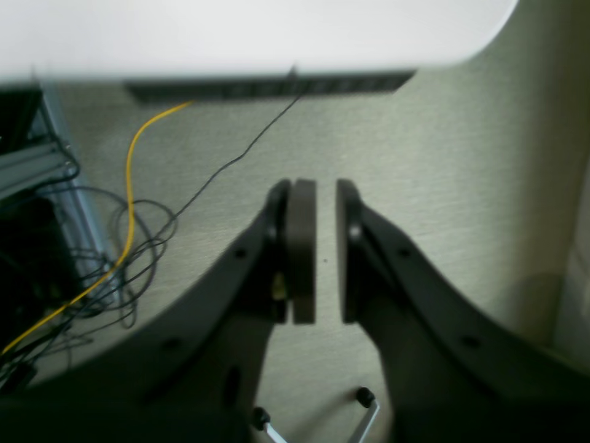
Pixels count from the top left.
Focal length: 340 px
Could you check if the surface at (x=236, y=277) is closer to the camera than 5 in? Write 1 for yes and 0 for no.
1

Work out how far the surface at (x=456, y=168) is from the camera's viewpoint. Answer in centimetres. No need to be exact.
64

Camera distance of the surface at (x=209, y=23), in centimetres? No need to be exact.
14

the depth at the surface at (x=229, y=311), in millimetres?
67

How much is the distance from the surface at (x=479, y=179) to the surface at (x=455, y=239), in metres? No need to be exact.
0.13

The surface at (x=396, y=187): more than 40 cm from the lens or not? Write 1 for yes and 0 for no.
1

